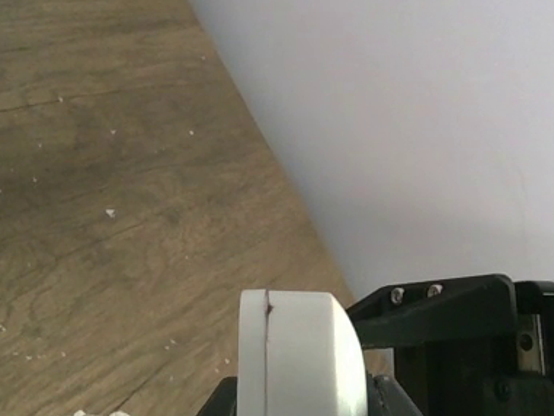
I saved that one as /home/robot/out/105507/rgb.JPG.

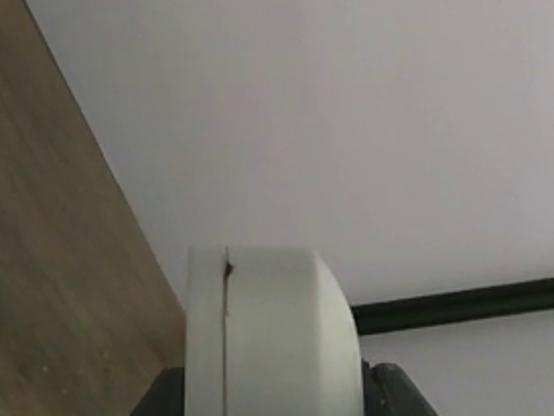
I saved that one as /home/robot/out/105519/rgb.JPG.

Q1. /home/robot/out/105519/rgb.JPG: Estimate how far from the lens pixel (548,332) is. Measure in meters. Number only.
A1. 0.972

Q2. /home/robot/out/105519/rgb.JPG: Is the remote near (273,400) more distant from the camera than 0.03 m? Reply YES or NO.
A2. YES

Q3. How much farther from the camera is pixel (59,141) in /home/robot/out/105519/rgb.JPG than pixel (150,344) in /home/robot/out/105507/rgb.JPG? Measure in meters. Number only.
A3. 0.152

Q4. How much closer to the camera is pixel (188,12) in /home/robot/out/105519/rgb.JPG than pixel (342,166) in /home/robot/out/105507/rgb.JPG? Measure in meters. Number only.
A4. 0.146

